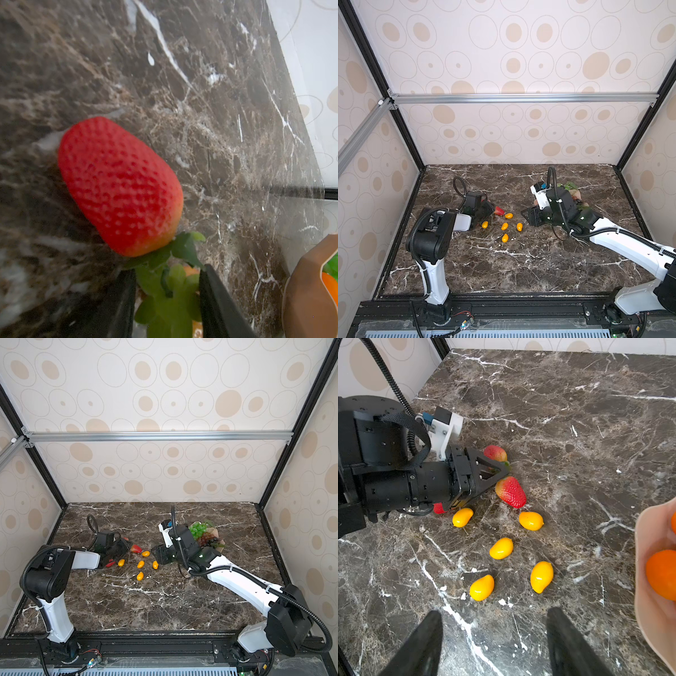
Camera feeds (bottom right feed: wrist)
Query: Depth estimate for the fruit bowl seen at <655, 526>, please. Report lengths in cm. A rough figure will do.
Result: The camera is 23 centimeters from the fruit bowl seen at <655, 526>.
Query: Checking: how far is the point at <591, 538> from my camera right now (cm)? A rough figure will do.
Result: About 29 centimeters from the camera.
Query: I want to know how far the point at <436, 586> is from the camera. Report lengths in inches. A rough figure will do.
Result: Roughly 13 inches from the viewpoint.
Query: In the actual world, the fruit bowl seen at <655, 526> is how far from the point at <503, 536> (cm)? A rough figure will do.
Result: The distance is about 20 centimeters.
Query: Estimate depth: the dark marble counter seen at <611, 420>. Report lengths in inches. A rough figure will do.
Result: 14 inches from the camera.
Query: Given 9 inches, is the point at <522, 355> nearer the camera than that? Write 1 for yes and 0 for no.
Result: 0
